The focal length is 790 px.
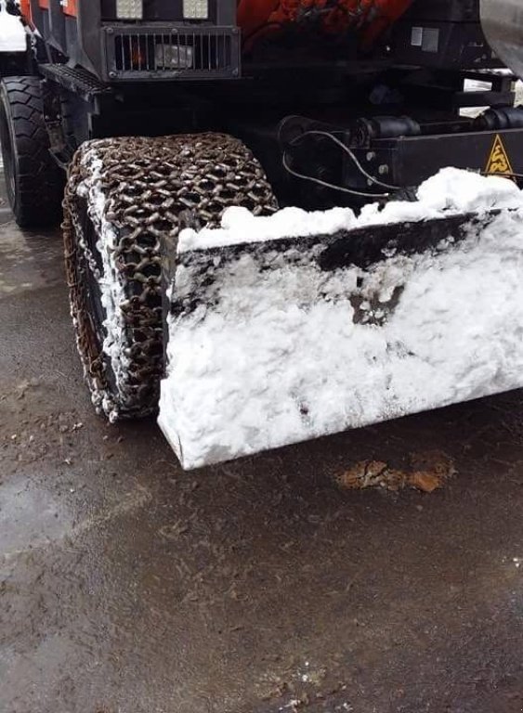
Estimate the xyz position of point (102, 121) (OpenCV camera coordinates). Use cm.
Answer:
(-74, -110, 367)

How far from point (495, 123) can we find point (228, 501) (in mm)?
2167

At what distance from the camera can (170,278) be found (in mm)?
2350

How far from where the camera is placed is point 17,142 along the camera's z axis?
217 inches

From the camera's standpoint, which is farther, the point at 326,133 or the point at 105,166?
the point at 326,133

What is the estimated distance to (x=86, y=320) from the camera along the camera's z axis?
3576 millimetres

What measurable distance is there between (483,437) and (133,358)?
5.15 feet

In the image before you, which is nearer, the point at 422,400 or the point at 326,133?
the point at 422,400

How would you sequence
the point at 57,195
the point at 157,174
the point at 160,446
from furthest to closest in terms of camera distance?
the point at 57,195, the point at 160,446, the point at 157,174

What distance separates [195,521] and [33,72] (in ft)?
15.8

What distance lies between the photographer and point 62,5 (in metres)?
3.49

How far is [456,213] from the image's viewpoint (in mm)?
2633

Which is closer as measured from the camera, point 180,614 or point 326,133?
point 180,614

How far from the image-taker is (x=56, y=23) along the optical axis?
151 inches

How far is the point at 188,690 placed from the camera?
88.4 inches

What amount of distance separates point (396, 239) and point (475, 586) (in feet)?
3.85

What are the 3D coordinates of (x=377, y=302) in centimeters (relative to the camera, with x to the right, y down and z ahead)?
(39, -18, 266)

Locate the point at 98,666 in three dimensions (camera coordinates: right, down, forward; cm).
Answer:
(-48, 91, 232)

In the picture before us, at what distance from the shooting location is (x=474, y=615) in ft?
8.16

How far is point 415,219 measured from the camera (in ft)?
8.46

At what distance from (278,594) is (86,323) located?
1600mm

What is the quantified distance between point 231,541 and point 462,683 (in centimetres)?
92

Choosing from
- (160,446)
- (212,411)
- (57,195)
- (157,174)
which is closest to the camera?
(212,411)
